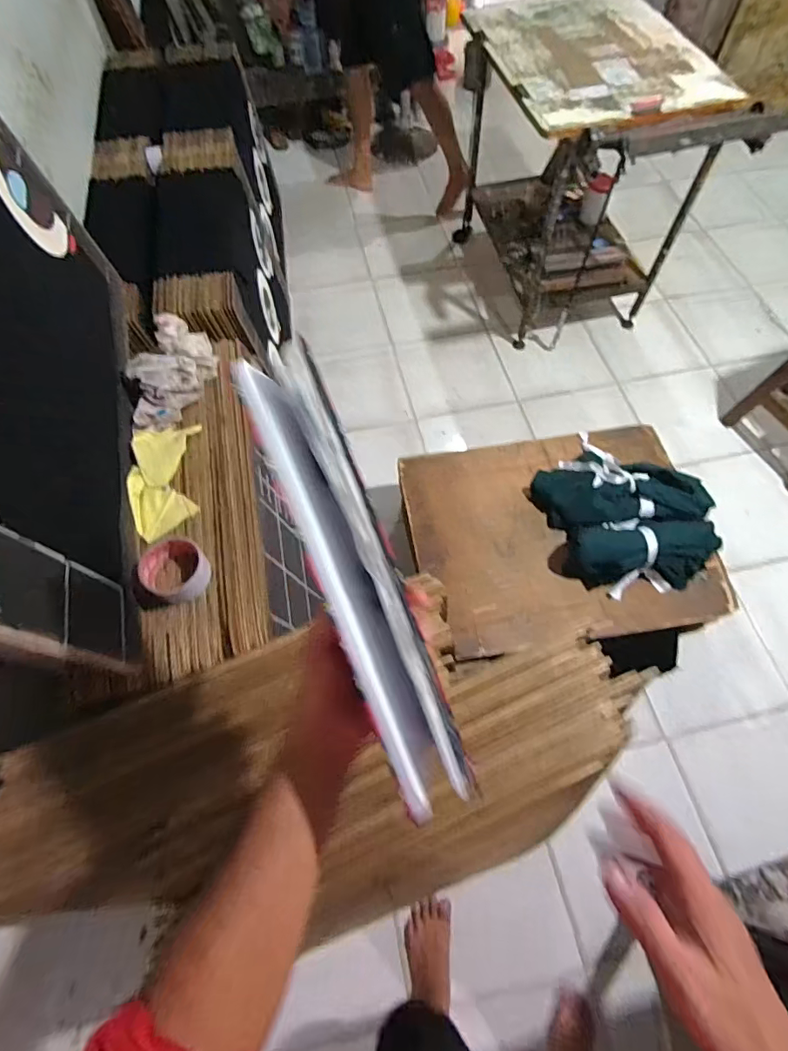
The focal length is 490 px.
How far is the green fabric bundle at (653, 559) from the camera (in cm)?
126.5
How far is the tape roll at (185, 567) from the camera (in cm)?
68.8
